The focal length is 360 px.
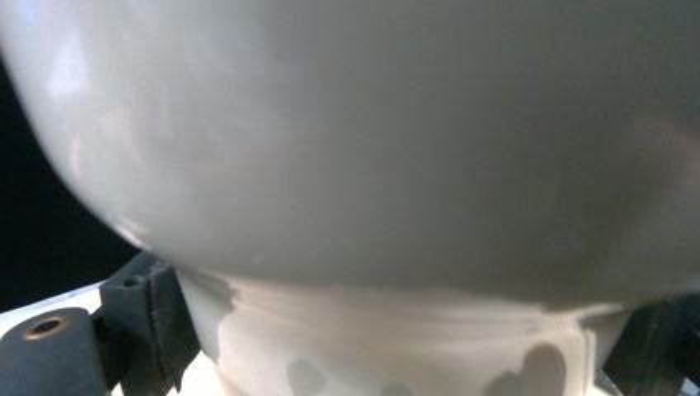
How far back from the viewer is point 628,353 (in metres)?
0.069

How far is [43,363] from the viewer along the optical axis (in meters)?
0.053

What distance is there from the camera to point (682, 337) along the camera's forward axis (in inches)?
2.56

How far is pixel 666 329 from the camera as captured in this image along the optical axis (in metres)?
0.065

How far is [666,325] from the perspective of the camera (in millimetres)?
65

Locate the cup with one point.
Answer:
(372,165)
